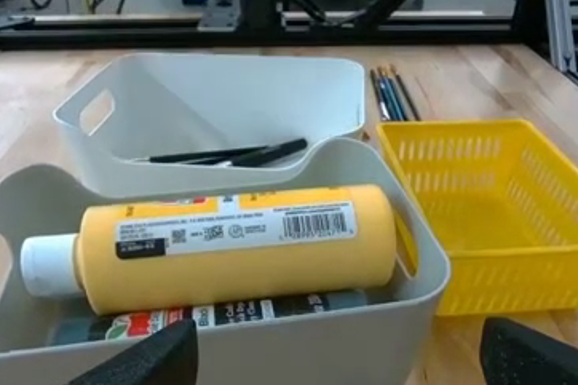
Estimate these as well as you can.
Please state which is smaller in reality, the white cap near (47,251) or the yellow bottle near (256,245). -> the white cap
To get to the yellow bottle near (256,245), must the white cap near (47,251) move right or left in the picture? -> right
